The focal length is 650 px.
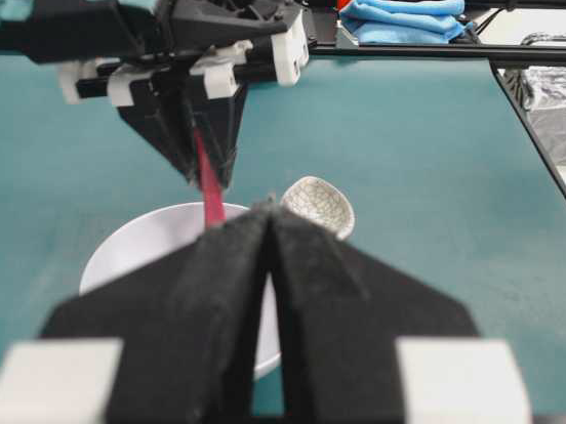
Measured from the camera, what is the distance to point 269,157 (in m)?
0.638

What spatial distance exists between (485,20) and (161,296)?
3.361ft

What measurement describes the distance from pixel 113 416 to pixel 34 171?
595 mm

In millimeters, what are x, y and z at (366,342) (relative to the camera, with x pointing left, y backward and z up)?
(-8, -63, -13)

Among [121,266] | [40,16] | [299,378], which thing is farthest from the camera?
[121,266]

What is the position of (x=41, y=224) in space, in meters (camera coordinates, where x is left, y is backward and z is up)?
(0.204, -0.547, -0.011)

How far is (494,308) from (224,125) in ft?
0.933

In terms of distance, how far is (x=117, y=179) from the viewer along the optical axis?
0.601 metres

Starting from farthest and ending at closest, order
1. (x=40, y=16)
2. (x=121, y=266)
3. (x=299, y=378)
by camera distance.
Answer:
1. (x=121, y=266)
2. (x=40, y=16)
3. (x=299, y=378)

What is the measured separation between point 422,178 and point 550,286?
0.157 m

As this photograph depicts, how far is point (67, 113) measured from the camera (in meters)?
0.685

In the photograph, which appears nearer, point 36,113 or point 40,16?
point 40,16

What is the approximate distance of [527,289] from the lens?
1.707 feet

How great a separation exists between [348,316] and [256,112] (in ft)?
2.129

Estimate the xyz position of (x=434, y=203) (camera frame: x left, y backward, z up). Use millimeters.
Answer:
(-137, -597, 8)

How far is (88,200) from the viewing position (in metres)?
0.575

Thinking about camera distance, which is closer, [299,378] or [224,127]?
[299,378]

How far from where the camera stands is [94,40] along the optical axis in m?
0.261

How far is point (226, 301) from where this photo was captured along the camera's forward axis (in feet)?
0.235

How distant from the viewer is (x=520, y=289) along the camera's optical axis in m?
0.520

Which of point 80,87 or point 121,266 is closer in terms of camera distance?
point 80,87

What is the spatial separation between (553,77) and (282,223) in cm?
93.5

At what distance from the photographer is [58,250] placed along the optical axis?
0.523 meters
